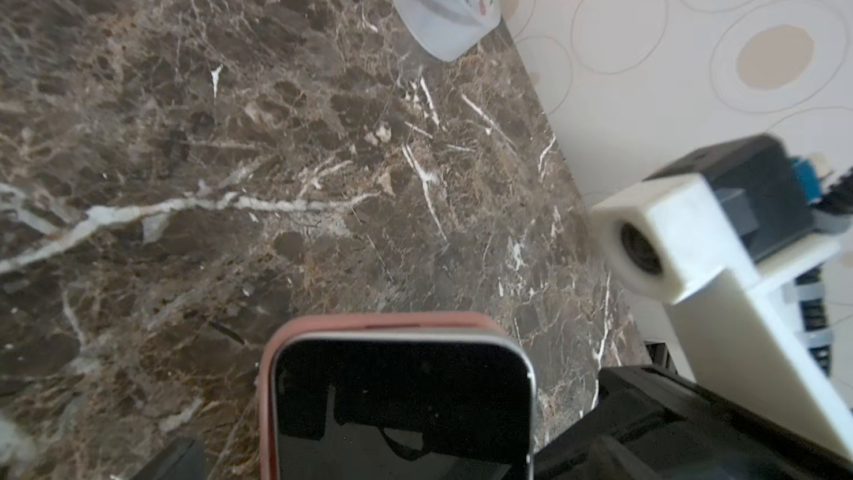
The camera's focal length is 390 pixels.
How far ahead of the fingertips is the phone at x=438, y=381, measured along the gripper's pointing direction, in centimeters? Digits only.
1.1
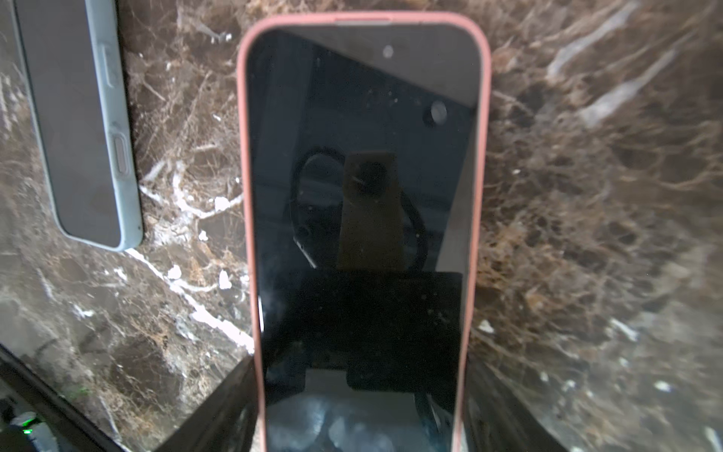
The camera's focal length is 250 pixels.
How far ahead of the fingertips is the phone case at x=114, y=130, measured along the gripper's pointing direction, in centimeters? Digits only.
7.7
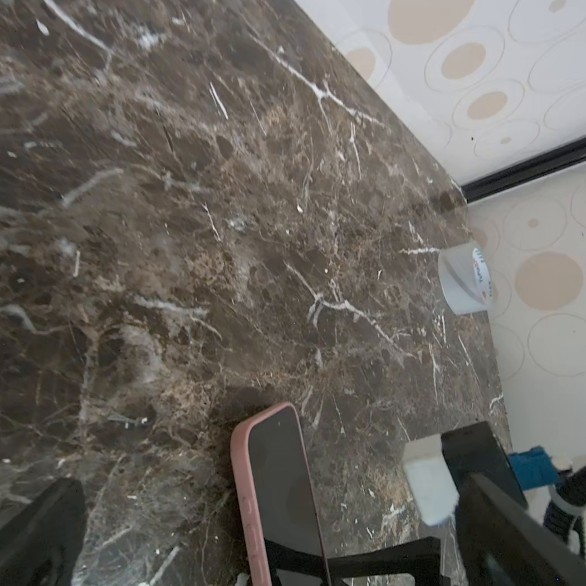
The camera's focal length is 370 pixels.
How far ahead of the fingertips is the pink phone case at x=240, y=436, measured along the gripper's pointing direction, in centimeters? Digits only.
8.7
